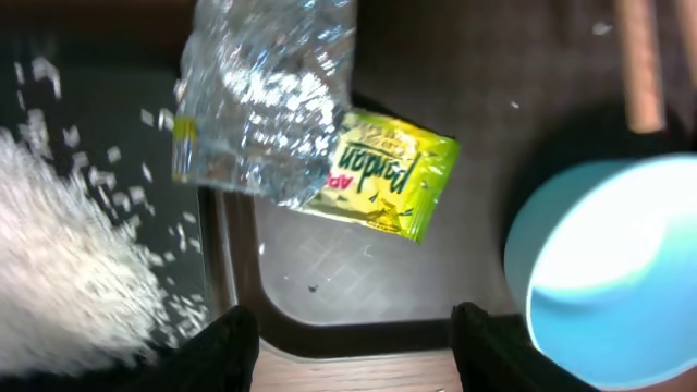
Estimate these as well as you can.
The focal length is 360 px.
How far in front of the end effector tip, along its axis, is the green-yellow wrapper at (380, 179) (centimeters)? Approximately 9cm
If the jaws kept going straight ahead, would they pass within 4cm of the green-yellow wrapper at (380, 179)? Yes
